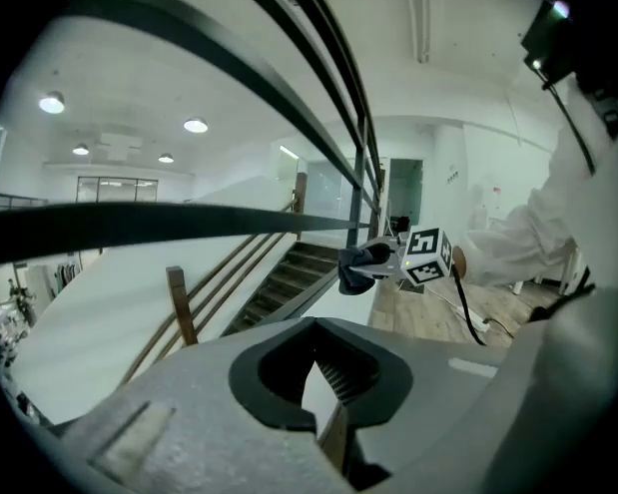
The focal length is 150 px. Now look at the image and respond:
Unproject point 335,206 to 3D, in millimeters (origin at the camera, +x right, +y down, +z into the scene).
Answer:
(762, -1165, 4170)

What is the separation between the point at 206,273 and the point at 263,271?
81.0 cm

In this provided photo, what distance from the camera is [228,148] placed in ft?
11.332

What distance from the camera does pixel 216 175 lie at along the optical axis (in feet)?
13.079

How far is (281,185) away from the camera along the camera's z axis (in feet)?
7.367

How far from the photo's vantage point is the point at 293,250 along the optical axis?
252.0cm

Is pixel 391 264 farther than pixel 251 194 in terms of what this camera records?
No

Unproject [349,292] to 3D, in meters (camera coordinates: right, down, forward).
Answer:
(0.100, 0.113, 0.354)

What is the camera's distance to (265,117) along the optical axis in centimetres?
263.7

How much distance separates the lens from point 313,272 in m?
2.075

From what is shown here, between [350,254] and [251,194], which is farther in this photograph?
[251,194]

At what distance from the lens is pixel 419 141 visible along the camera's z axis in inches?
108.01

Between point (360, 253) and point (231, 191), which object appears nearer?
point (360, 253)

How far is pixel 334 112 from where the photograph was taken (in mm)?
1929

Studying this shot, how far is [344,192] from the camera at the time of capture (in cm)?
396.1

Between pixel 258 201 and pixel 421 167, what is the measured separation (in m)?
3.931

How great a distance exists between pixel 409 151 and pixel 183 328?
5.205 meters

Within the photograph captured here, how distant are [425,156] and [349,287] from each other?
4338 mm

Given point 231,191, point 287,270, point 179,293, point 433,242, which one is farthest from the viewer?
point 287,270

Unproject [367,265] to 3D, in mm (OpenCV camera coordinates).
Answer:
(127, 41, 312)

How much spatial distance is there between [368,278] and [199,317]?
5.914 feet

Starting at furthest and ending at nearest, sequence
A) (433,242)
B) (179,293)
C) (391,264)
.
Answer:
(179,293) → (391,264) → (433,242)

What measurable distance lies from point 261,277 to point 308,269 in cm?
67.8
